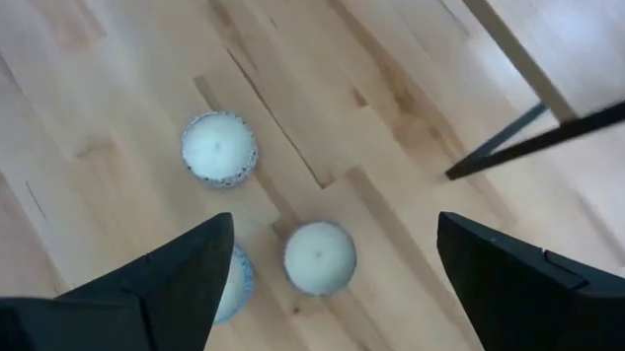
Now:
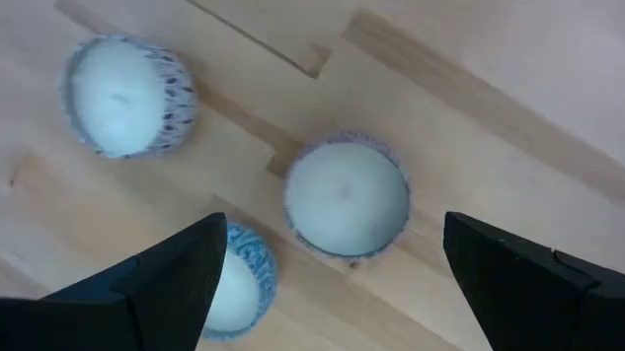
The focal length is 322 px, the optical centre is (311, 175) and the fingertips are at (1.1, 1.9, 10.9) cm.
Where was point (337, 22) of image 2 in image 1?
[346, 164]
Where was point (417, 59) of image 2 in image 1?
[377, 203]
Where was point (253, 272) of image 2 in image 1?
[245, 281]
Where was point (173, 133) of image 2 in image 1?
[237, 179]
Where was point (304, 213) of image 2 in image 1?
[293, 258]
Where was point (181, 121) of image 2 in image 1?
[244, 175]
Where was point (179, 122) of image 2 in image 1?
[243, 175]
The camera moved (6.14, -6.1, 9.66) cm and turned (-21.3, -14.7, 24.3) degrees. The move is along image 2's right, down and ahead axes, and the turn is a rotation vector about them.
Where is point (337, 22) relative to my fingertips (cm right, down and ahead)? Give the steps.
In image 1: (346, 164)
Lens distortion: small
Without the rotation = (346, 164) rotated by (21.3, 14.7, -24.3) degrees = (403, -1)
Shift in x = 403 - 337 = 66 px
Pixels from centre = 403 - 311 = 92 px
Depth = (focal length * move right - pixels from centre * move ahead) / shift = (322 * 6.14 - 92 * 9.66) / 66 = (1977.08 - 888.72) / 66 = 1088.36 / 66 = 16.5 cm
Right of the camera = (x - centre x) * depth / focal length = (337 - 311) * 16.5 / 322 = 1.3 cm
Down from the camera = (y - centre y) * depth / focal length = (22 - 175) * 16.5 / 322 = -7.8 cm
Offset = (right, down, depth) - fingertips = (1.3, -7.8, 16.5) - (1.1, 1.9, 10.9) = (0.2, -9.7, 5.6) cm
Would the fingertips close on that exact spot? no
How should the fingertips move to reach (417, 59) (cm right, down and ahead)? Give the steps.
In image 1: (377, 203)
Lens distortion: small
Without the rotation = (377, 203) rotated by (21.3, 14.7, -24.3) degrees = (454, 26)
Shift in x = 454 - 417 = 37 px
Pixels from centre = 454 - 311 = 143 px
Depth = (focal length * move right - pixels from centre * move ahead) / shift = (322 * 6.14 - 143 * 9.66) / 37 = (1977.08 - 1381.38) / 37 = 595.7 / 37 = 16.1 cm
Right of the camera = (x - centre x) * depth / focal length = (417 - 311) * 16.1 / 322 = 5.3 cm
Down from the camera = (y - centre y) * depth / focal length = (59 - 175) * 16.1 / 322 = -5.8 cm
Offset = (right, down, depth) - fingertips = (5.3, -5.8, 16.1) - (1.1, 1.9, 10.9) = (4.2, -7.7, 5.2) cm
Would the fingertips close on that exact spot? no
